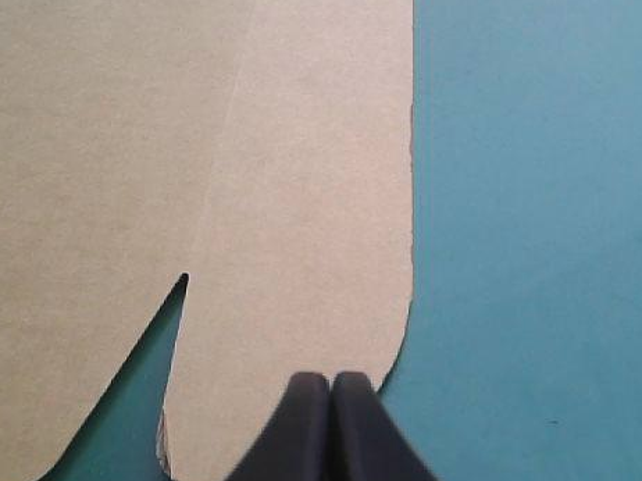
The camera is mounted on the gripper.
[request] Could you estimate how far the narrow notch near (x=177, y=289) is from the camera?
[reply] 29.6 cm.
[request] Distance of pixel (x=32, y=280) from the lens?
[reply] 29.5 cm.
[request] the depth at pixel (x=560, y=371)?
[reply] 28.1 cm.
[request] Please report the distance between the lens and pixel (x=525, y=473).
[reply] 25.4 cm.
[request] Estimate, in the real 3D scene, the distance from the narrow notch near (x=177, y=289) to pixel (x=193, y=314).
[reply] 1.6 cm.
